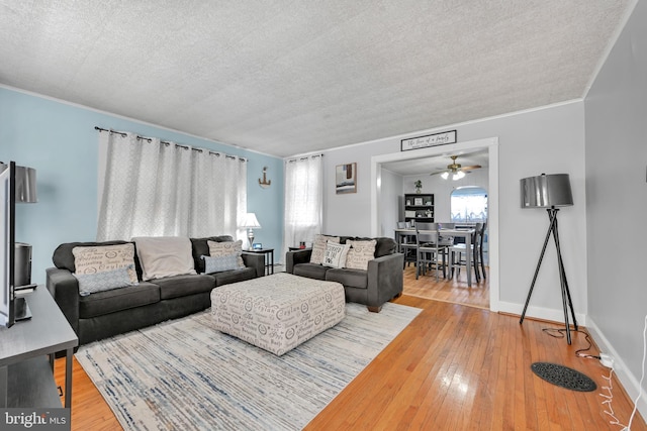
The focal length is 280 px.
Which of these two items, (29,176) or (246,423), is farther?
(29,176)

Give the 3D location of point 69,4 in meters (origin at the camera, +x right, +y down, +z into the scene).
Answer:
(-1.56, -1.30, 1.72)

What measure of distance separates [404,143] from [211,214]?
3222 mm

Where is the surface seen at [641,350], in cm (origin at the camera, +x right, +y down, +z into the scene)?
(187, 80, 165)

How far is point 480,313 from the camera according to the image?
132 inches

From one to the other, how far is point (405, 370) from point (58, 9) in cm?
336

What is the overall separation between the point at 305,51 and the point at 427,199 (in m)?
6.74

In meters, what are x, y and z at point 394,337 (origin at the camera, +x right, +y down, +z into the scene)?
(0.68, 1.16, 2.66)

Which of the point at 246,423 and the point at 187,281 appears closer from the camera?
the point at 246,423

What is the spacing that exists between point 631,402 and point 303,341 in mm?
2179

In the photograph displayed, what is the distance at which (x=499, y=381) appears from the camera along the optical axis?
1955 mm

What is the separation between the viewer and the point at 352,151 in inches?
194

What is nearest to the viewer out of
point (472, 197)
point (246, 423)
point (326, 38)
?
point (246, 423)

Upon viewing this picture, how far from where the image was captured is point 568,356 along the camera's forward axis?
7.59 ft

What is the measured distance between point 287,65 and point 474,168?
531cm

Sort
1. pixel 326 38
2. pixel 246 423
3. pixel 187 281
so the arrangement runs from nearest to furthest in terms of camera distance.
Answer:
1. pixel 246 423
2. pixel 326 38
3. pixel 187 281

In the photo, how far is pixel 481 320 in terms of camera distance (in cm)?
313

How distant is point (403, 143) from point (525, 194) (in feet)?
6.05

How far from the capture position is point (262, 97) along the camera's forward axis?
3.00 meters

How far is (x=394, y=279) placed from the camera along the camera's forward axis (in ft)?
12.3

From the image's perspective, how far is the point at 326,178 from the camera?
17.4 ft

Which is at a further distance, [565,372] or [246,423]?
[565,372]

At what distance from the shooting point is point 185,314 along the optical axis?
3.07 meters
